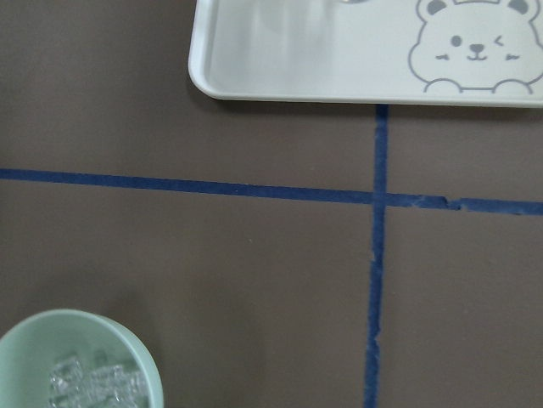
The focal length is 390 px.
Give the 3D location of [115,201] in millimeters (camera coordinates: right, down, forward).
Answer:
(-136, -1, 340)

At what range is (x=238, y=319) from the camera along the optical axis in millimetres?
305

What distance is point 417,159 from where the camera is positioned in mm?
305

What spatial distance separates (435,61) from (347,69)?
6.9 centimetres

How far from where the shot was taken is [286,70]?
332 millimetres

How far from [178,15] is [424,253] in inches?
11.77

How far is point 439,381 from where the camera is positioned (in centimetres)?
27.5

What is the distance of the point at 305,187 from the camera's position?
31.5 cm

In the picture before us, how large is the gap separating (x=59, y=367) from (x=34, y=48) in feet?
0.980

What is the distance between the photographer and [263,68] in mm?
336

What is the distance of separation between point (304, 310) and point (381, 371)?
6.9cm

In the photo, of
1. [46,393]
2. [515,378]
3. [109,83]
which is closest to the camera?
[515,378]

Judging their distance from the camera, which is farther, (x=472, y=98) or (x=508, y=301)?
(x=472, y=98)

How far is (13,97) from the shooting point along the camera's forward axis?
378mm

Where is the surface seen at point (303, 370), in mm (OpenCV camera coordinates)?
(23, 124, 291)

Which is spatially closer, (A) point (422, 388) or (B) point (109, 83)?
(A) point (422, 388)

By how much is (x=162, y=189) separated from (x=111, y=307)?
0.105m

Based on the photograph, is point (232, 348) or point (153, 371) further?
point (232, 348)

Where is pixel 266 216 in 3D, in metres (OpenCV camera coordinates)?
(-0.005, 0.011, 0.316)

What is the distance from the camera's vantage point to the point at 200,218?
0.325m

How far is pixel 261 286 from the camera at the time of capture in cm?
30.7

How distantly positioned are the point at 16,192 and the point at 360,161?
12.13 inches

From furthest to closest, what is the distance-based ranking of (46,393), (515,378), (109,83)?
(109,83)
(46,393)
(515,378)
